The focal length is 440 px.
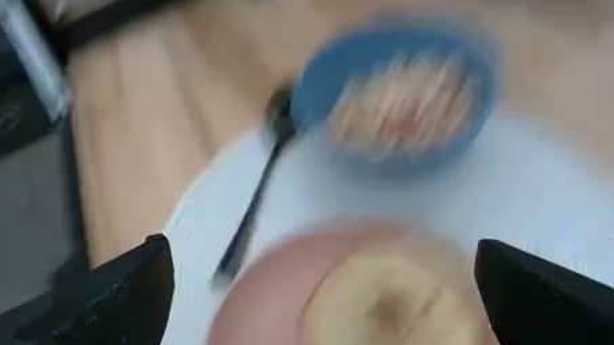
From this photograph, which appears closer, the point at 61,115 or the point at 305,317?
the point at 305,317

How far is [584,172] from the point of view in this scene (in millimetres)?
348

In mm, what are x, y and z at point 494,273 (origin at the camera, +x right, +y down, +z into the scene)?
(42, 23, 101)

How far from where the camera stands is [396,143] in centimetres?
33.8

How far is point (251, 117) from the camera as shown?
1.551 feet

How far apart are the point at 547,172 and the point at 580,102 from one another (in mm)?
84

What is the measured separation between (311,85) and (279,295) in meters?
0.176

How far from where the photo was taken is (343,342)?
279 mm

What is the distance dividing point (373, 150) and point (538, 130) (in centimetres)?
15.2

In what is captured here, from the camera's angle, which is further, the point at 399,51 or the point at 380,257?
the point at 399,51

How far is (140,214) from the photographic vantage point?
427mm

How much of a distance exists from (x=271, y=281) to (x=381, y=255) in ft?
0.270

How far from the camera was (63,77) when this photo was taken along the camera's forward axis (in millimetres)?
574

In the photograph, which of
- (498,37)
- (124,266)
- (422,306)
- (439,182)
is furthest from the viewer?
(498,37)

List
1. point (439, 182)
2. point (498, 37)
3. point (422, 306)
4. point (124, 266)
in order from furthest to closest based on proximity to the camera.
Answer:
point (498, 37) > point (439, 182) > point (422, 306) > point (124, 266)

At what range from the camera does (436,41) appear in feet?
1.220

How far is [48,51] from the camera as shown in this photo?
0.580 meters

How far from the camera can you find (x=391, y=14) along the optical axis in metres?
0.525

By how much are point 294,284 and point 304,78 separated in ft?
0.564

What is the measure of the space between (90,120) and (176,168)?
0.547ft

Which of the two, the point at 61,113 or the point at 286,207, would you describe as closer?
the point at 286,207

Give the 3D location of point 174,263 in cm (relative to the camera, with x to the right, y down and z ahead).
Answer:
(-11.7, 8.1, 39.0)

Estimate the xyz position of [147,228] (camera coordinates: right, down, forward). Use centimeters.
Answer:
(-15.0, 5.3, 41.6)
